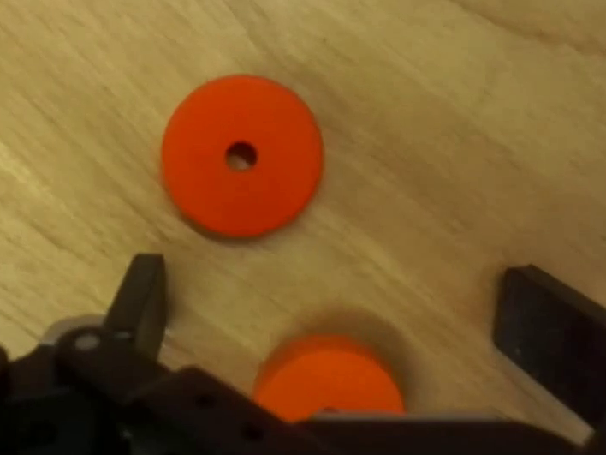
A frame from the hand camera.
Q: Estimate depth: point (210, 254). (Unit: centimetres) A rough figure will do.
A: 15 cm from the camera.
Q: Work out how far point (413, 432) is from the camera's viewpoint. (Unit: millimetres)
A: Maybe 98 mm.
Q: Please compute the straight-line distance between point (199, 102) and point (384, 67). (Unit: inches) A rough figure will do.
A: About 2 in, straight-line.
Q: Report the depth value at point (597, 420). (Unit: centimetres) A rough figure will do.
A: The camera is 9 cm from point (597, 420).
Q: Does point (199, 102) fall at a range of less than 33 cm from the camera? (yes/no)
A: Yes.
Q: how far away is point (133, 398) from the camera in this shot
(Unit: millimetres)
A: It's roughly 93 mm from the lens.
